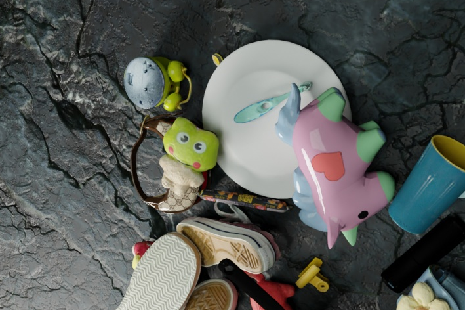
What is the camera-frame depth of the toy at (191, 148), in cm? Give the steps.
Opposite edges: (164, 133), (216, 164)
Actual size across the view: about 9.4 cm
Size in the image = sqrt((216 - 164)^2 + (164 - 133)^2) = 61 px
Focal length: about 600 px
Distance from the camera = focal length * actual size / size in the image = 600 * 9.4 / 61 = 92.5 cm
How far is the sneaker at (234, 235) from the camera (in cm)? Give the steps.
Opposite edges: (195, 217), (264, 273)
Actual size across the view: about 14.4 cm
Size in the image = sqrt((264 - 195)^2 + (273 - 217)^2) = 89 px
Distance from the camera = focal length * actual size / size in the image = 600 * 14.4 / 89 = 97.1 cm
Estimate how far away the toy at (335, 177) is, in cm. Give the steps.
Opposite edges: (292, 85), (333, 247)
Actual size across the view: about 23.1 cm
Size in the image = sqrt((333 - 292)^2 + (247 - 85)^2) = 167 px
Distance from the camera = focal length * actual size / size in the image = 600 * 23.1 / 167 = 83.0 cm
